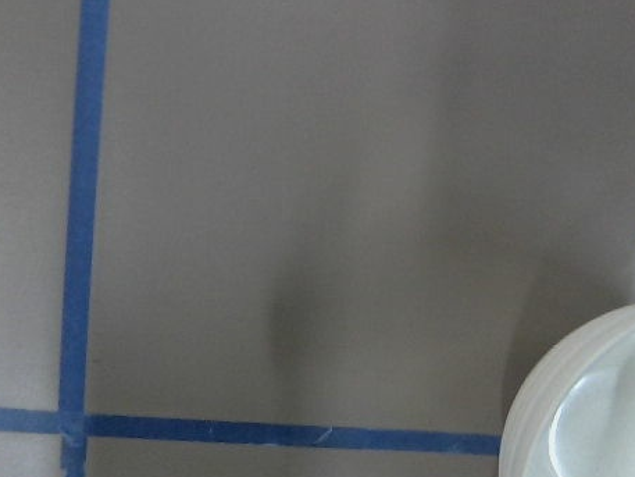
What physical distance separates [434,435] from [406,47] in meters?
0.166

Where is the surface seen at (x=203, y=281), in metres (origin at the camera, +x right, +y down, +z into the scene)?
(-0.046, 0.018, 0.263)

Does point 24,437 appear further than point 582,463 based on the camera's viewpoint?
No

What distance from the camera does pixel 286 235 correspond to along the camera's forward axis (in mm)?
265

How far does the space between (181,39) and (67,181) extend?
0.070m

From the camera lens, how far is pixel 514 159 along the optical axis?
0.896 ft

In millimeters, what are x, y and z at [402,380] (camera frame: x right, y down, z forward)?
(37, 62, 276)

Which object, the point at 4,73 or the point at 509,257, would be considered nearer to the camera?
the point at 4,73

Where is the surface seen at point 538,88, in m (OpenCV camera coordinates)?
(0.093, -0.063, 0.271)

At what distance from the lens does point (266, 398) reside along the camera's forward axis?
27.0 cm

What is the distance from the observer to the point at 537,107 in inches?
10.71

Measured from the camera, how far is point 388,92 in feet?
0.867

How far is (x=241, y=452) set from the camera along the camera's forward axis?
10.67 inches

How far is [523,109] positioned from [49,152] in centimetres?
19.1

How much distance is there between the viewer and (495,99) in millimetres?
270

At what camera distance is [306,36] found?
0.259 metres

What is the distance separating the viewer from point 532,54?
0.885ft

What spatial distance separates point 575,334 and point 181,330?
15.9 centimetres

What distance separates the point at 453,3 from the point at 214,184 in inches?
4.74
